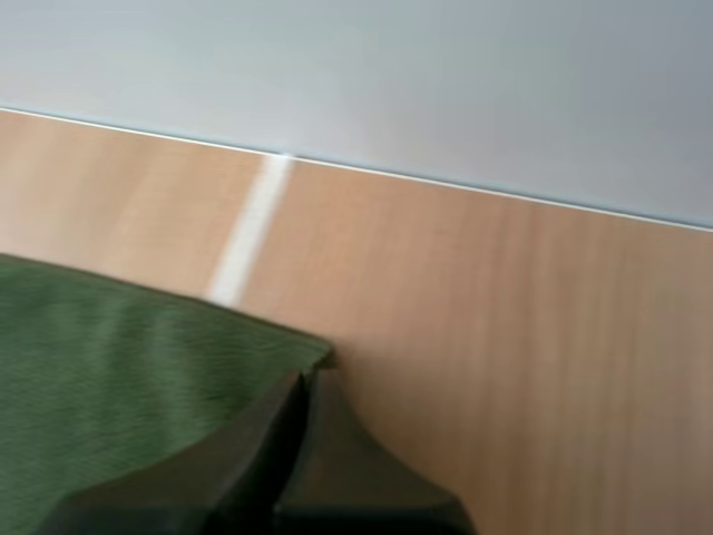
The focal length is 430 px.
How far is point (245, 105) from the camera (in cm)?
16.7
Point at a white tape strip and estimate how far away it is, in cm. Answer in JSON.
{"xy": [251, 229], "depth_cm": 17.0}
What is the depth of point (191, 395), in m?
0.149
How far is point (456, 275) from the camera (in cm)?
14.8
